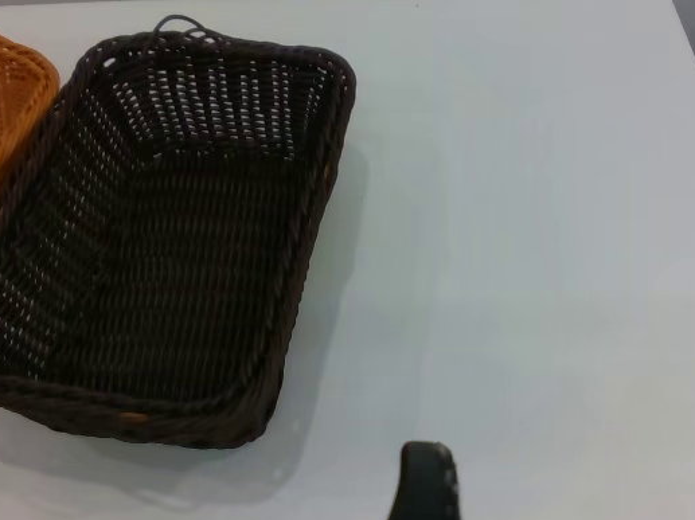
In camera coordinates, the black basket located at (159, 229) has a depth of 60.0 cm.
As far as I can tell, the surface at (527, 242) is 57.4 cm from the camera.
Seen from the camera, the surface at (352, 430) lies at a depth of 49.6 cm.
Between the surface at (608, 100) and the surface at (498, 483), the one that lies farther from the camera is the surface at (608, 100).
Of the surface at (499, 7) and the surface at (570, 444), the lower depth value goes to the surface at (570, 444).
A string stretched from the black basket located at (159, 229) to the surface at (352, 430) would measure 21.6 cm.
